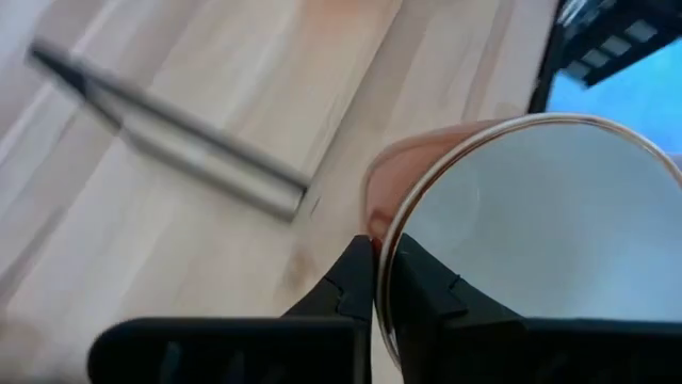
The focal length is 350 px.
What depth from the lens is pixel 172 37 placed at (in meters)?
0.431

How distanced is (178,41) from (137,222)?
23.1 cm

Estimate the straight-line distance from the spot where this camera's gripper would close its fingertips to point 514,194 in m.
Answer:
0.062

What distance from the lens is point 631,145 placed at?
0.115 m

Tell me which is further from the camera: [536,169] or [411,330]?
[536,169]

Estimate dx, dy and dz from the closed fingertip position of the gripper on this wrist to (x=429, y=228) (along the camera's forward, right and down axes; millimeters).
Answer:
(25, 23, -6)

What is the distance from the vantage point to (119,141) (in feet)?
1.290

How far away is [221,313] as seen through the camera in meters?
0.383

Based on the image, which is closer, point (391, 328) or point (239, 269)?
point (391, 328)

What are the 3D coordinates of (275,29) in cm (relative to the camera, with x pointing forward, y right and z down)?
(41.5, -8.3, -20.1)

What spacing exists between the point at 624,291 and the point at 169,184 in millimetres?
410

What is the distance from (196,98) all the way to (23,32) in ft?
0.727

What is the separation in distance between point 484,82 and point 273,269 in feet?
1.347

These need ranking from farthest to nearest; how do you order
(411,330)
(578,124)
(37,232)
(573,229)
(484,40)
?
(484,40) > (37,232) > (573,229) > (578,124) > (411,330)

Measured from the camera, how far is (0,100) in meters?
0.374

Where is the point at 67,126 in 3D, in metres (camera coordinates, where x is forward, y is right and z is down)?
(0.383, -0.311, -0.078)

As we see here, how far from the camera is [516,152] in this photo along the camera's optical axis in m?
0.121

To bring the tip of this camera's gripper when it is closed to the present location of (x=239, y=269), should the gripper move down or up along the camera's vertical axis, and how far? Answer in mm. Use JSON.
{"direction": "down", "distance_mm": 65}

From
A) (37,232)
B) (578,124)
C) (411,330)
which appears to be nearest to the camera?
(411,330)

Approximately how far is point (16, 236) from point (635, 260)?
1.677 feet

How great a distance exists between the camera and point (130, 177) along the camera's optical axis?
0.388 m

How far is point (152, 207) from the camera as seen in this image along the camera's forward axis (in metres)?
0.388

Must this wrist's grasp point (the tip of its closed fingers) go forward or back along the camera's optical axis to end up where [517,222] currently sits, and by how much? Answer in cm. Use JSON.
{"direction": "forward", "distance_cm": 2.5}

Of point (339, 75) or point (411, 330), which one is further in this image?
point (339, 75)

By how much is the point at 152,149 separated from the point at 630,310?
1.437 feet

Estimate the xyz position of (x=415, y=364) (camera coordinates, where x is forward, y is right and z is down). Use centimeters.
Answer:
(6.8, 1.4, 3.3)

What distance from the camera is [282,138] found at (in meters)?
0.393
